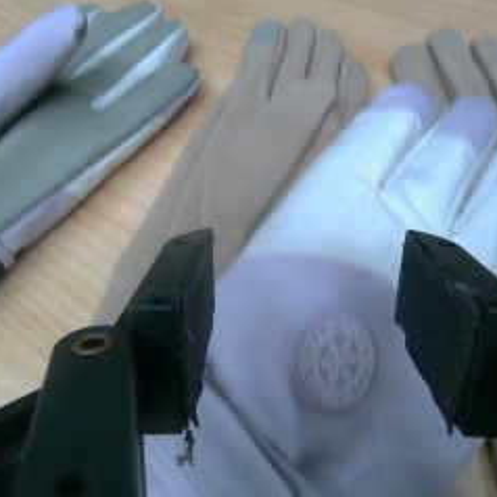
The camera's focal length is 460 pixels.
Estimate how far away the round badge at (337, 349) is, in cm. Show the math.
Real size ≈ 2.8 cm
Edge pixels: (337, 316), (337, 408)
Size in pixels = 408 − 316 = 92 px
Distance = focal length × real size ÷ size in pixels = 460 × 2.8 ÷ 92 = 14.0 cm
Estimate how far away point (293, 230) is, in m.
0.165
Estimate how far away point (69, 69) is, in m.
0.246
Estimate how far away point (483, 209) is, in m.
0.169
